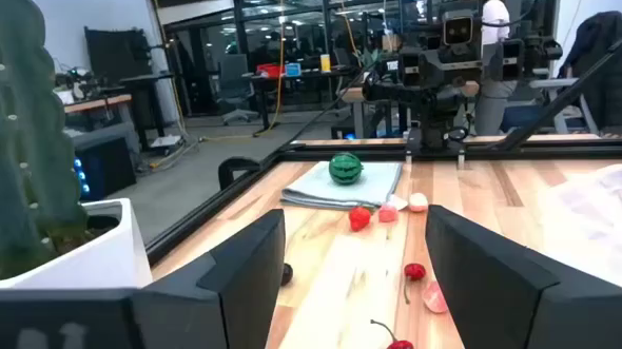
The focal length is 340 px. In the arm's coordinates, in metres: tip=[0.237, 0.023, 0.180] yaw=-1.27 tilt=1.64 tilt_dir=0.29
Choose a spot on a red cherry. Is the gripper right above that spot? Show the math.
Red cherry: pixel (358, 213)
Spot straight below the gripper: below the image
Offset right in the image ≈ 0.031 m
Offset up in the image ≈ 0.360 m
Image right, in the arm's axes = (cos(yaw), sin(yaw)) = (cos(-1.27), sin(-1.27)) = (0.296, -0.955)
Image up, in the arm's axes = (-sin(yaw), cos(yaw)) = (0.955, 0.296)
Move = offset right · image right + offset up · image up = 0.031 · (0.296, -0.955) + 0.360 · (0.955, 0.296) = (0.353, 0.077) m
New position = tip + move = (0.237, 0.023) + (0.353, 0.077) = (0.590, 0.100) m
Distance to move = √(0.353² + 0.077²) = 0.361 m
Lined up (within 0.02 m)? 0.361 ≥ 0.02, so no
